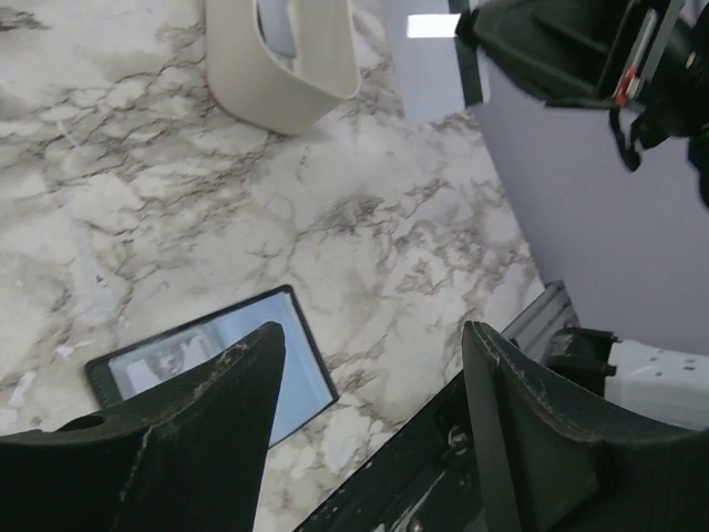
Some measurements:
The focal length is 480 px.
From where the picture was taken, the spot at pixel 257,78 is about 0.36 m away.
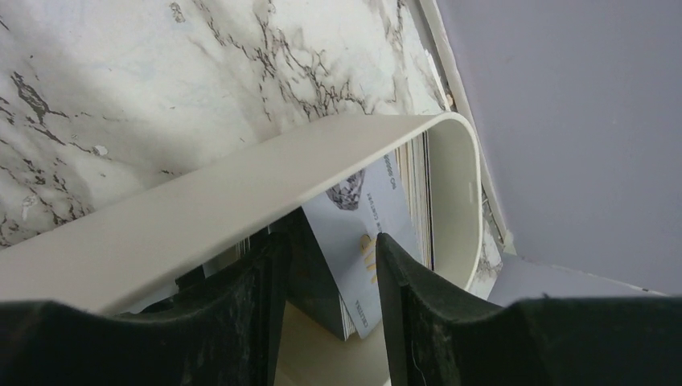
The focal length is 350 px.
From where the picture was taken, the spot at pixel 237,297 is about 0.08 m away.
